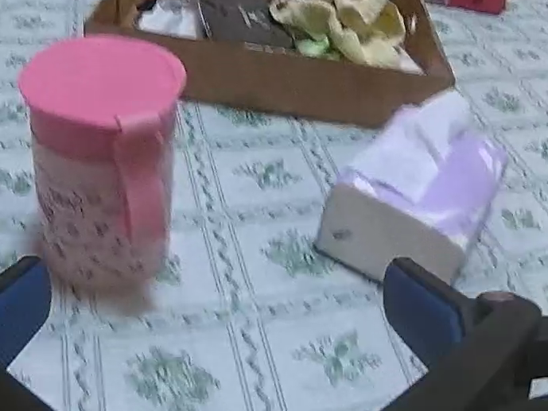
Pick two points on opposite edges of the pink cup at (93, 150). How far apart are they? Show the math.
True size ≈ 15.5 cm
Edges: (79, 285), (106, 36)
Apparent size = √((106 - 79)² + (285 - 36)²) = 250 px
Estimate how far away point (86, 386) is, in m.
0.301
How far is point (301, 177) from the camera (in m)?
0.472
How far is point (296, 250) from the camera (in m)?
0.403
